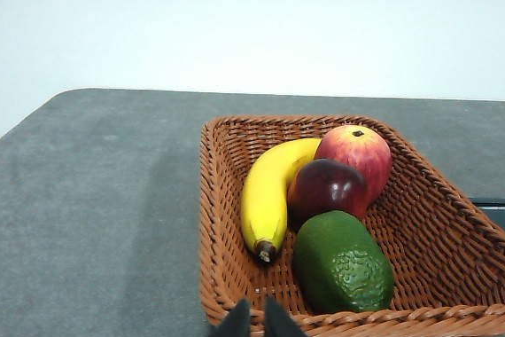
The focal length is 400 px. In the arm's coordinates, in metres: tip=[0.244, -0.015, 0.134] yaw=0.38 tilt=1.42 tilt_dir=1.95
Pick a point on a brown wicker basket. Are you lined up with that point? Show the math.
Brown wicker basket: pixel (224, 267)
Going straight down, the gripper lands: below the image
Gap right in the image ≈ -0.020 m
Gap up in the image ≈ 0.094 m
Image right, in the arm's axes = (cos(yaw), sin(yaw)) = (cos(0.38), sin(0.38)) = (0.929, 0.371)
Image up, in the arm's axes = (-sin(yaw), cos(yaw)) = (-0.371, 0.929)
Move = gap right * image right + gap up * image up = -0.020 * (0.929, 0.371) + 0.094 * (-0.371, 0.929) = (-0.053, 0.080) m
Goal = tip + move = (0.244, -0.015) + (-0.053, 0.080) = (0.191, 0.065) m
Distance to move = sqrt((-0.053)^2 + 0.080^2) = 0.096 m
Lined up (within 0.02 m)? 0.096 >= 0.02, so no
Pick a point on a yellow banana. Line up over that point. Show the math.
Yellow banana: pixel (268, 194)
Going straight down, the gripper lands: below the image
Gap right in the image ≈ 0.008 m
Gap up in the image ≈ 0.192 m
Image right, in the arm's axes = (cos(yaw), sin(yaw)) = (cos(0.38), sin(0.38)) = (0.929, 0.371)
Image up, in the arm's axes = (-sin(yaw), cos(yaw)) = (-0.371, 0.929)
Move = gap right * image right + gap up * image up = 0.008 * (0.929, 0.371) + 0.192 * (-0.371, 0.929) = (-0.064, 0.181) m
Goal = tip + move = (0.244, -0.015) + (-0.064, 0.181) = (0.180, 0.166) m
Distance to move = sqrt((-0.064)^2 + 0.181^2) = 0.192 m
Lined up already (within 0.02 m)? 0.192 >= 0.02, so no
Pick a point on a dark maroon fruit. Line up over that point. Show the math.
Dark maroon fruit: pixel (325, 187)
Going straight down, the gripper lands: below the image
Gap right in the image ≈ 0.051 m
Gap up in the image ≈ 0.185 m
Image right, in the arm's axes = (cos(yaw), sin(yaw)) = (cos(0.38), sin(0.38)) = (0.929, 0.371)
Image up, in the arm's axes = (-sin(yaw), cos(yaw)) = (-0.371, 0.929)
Move = gap right * image right + gap up * image up = 0.051 * (0.929, 0.371) + 0.185 * (-0.371, 0.929) = (-0.021, 0.191) m
Goal = tip + move = (0.244, -0.015) + (-0.021, 0.191) = (0.223, 0.176) m
Distance to move = sqrt((-0.021)^2 + 0.191^2) = 0.192 m
Lined up already (within 0.02 m)? 0.192 >= 0.02, so no
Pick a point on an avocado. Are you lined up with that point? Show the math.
Avocado: pixel (343, 263)
Going straight down, the gripper lands: below the image
Gap right in the image ≈ 0.051 m
Gap up in the image ≈ 0.103 m
Image right, in the arm's axes = (cos(yaw), sin(yaw)) = (cos(0.38), sin(0.38)) = (0.929, 0.371)
Image up, in the arm's axes = (-sin(yaw), cos(yaw)) = (-0.371, 0.929)
Move = gap right * image right + gap up * image up = 0.051 * (0.929, 0.371) + 0.103 * (-0.371, 0.929) = (0.009, 0.115) m
Goal = tip + move = (0.244, -0.015) + (0.009, 0.115) = (0.253, 0.100) m
Distance to move = sqrt(0.009^2 + 0.115^2) = 0.115 m
Lined up (within 0.02 m)? 0.115 >= 0.02, so no
